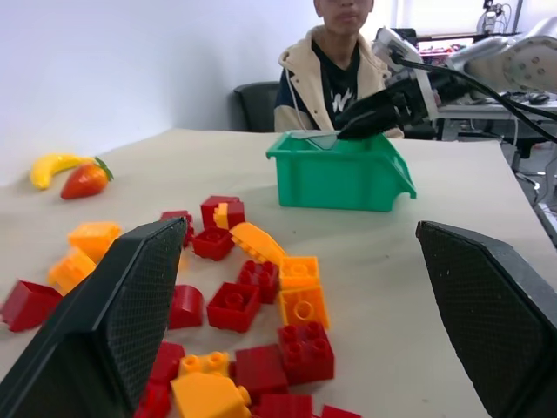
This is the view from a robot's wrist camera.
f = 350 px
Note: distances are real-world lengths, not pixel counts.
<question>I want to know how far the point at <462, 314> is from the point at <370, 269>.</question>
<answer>24cm</answer>
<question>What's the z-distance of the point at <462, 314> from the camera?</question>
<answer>8cm</answer>
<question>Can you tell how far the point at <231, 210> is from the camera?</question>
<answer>40cm</answer>
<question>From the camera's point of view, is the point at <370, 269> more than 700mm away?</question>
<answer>nope</answer>
